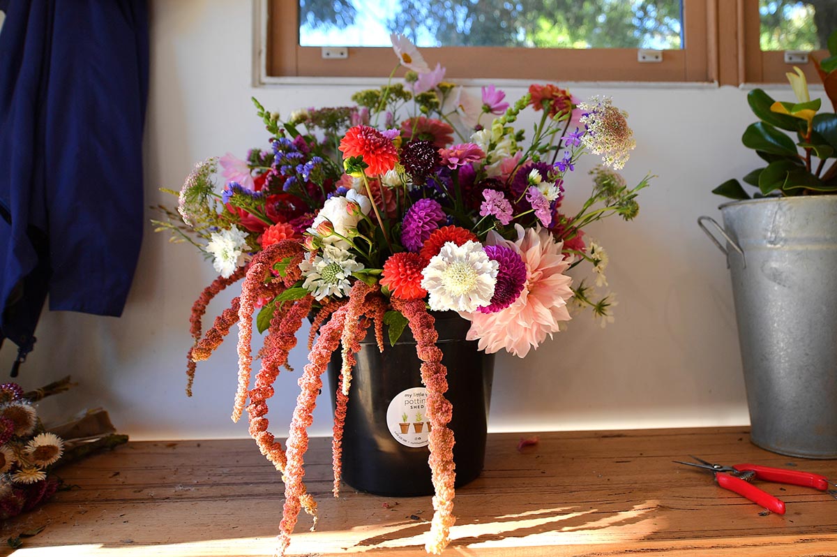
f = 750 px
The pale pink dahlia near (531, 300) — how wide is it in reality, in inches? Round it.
The pale pink dahlia near (531, 300): about 6 inches.

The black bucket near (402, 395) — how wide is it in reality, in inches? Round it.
The black bucket near (402, 395): about 9 inches.

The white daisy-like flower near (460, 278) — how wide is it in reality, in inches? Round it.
The white daisy-like flower near (460, 278): about 3 inches.

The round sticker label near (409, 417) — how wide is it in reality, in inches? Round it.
The round sticker label near (409, 417): about 3 inches.

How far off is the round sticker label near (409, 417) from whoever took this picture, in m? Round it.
About 0.92 metres from the camera.

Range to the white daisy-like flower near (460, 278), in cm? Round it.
79 centimetres or so.

